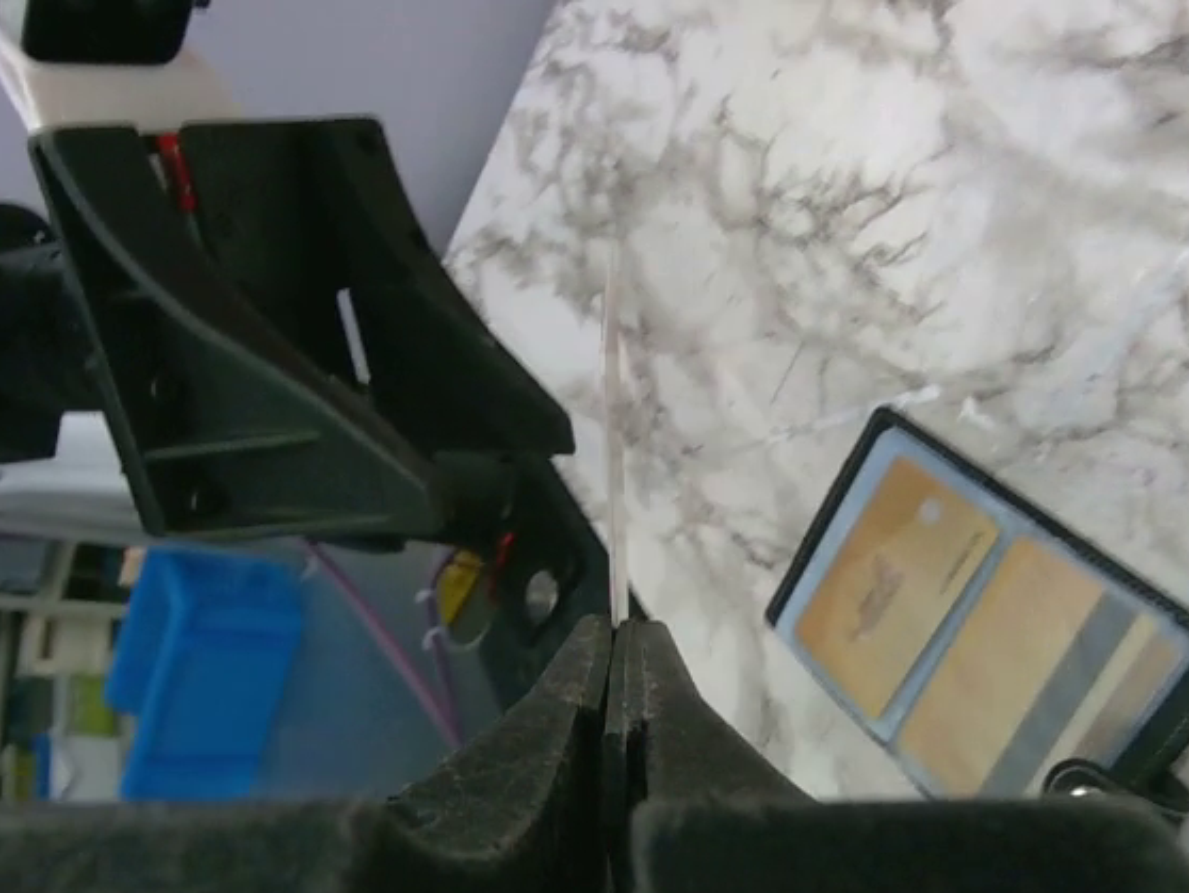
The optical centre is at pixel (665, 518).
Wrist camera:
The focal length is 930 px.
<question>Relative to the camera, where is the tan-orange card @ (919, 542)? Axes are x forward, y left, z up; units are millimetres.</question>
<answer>(330, -91, -9)</answer>
